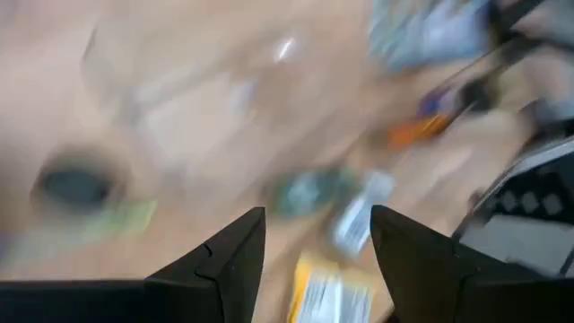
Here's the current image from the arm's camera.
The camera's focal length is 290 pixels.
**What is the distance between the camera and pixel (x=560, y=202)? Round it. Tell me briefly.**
Looks like 24 inches.

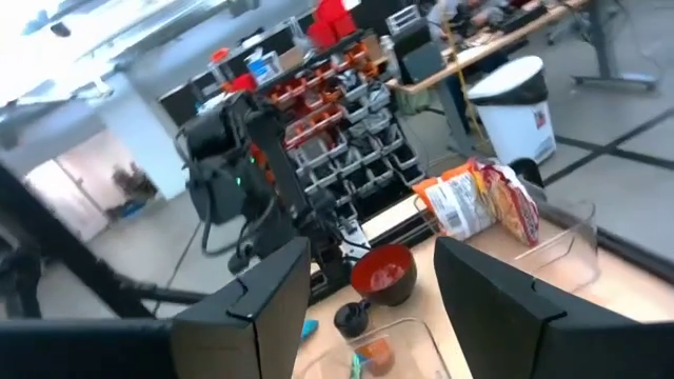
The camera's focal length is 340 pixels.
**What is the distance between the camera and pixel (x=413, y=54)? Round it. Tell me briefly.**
Looks like 81 inches.

